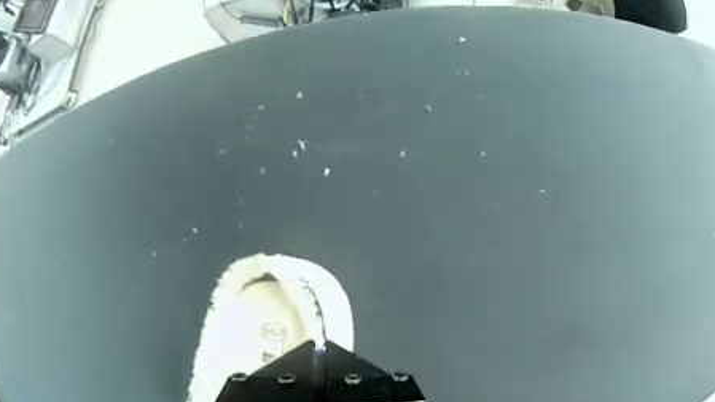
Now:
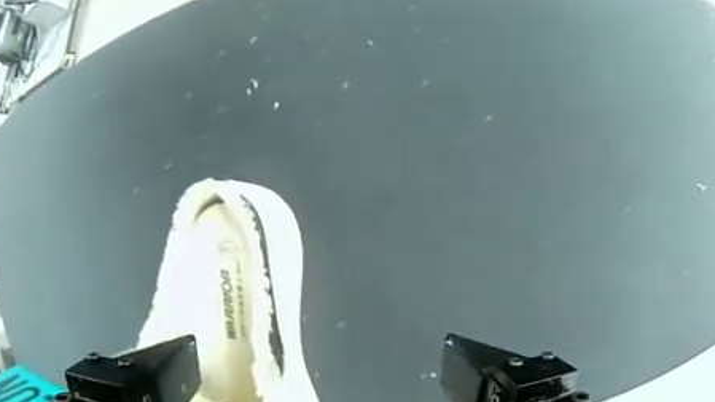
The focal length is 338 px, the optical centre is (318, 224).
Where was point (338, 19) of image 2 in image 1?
[389, 78]
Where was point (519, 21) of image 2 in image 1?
[561, 85]
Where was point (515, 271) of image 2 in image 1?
[561, 336]
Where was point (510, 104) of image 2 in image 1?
[557, 170]
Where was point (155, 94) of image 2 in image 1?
[181, 144]
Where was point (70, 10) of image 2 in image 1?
[76, 47]
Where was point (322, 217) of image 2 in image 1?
[373, 290]
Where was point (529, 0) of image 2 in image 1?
[568, 63]
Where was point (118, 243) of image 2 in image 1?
[131, 304]
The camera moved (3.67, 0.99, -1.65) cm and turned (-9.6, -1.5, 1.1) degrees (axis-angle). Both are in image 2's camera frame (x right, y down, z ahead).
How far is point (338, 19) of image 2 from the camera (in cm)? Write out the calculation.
In image 1: (389, 78)
Lens distortion: too large to triangulate
Depth ≈ 20.4 cm
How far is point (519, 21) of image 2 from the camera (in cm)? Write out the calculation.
In image 1: (561, 85)
Lens distortion: too large to triangulate
Depth ≈ 17.3 cm
